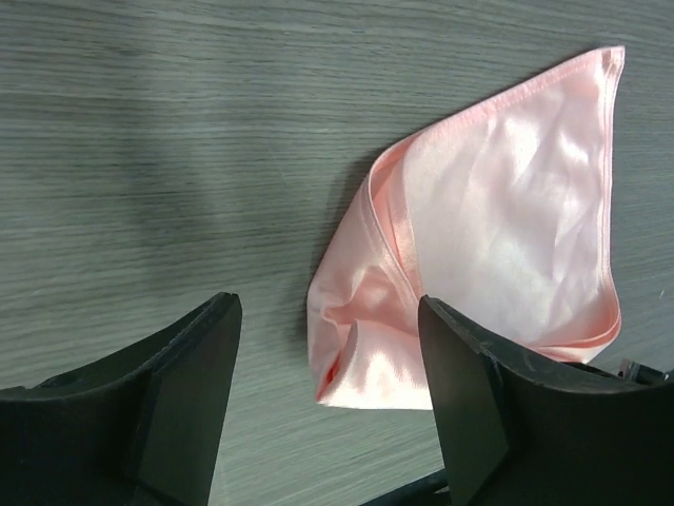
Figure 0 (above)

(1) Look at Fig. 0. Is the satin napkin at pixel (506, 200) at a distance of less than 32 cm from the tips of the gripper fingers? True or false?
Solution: true
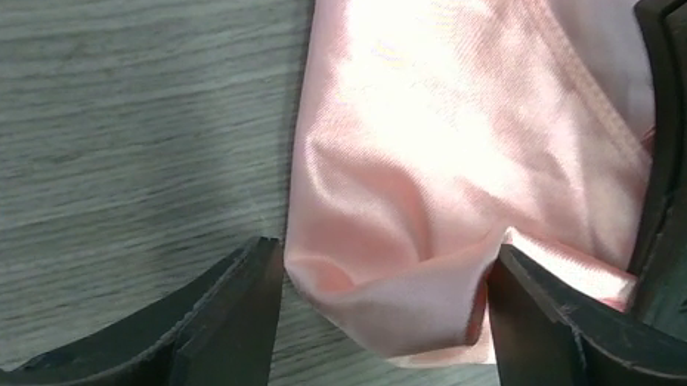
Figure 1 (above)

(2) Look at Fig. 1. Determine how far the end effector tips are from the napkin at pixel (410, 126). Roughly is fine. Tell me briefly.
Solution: 5 cm, roughly.
